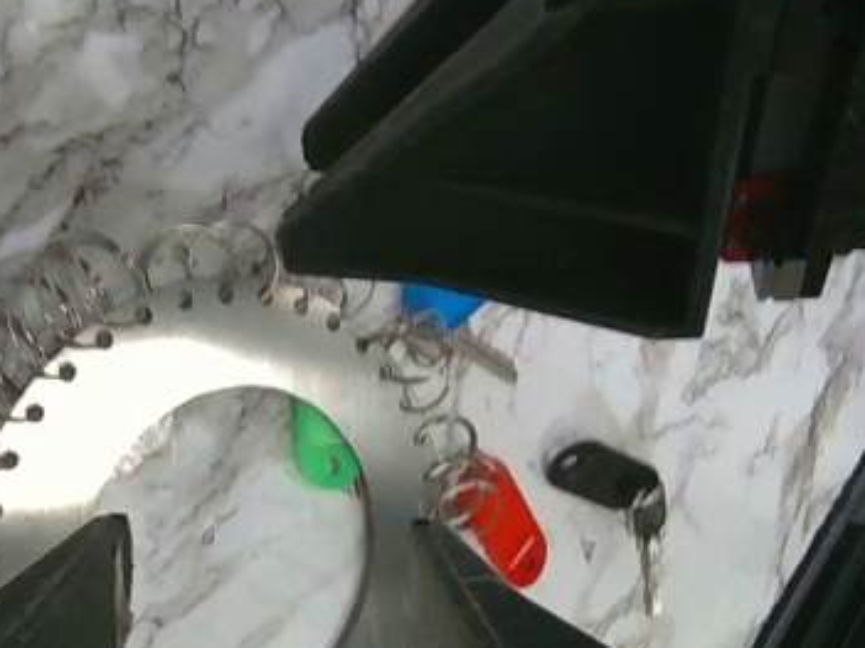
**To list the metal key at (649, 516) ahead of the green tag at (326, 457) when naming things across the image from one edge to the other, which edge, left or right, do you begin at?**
right

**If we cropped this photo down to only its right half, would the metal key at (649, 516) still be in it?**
yes

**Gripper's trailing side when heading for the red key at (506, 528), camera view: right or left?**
left

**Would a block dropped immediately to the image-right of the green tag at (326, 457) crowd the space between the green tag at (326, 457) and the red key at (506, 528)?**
yes

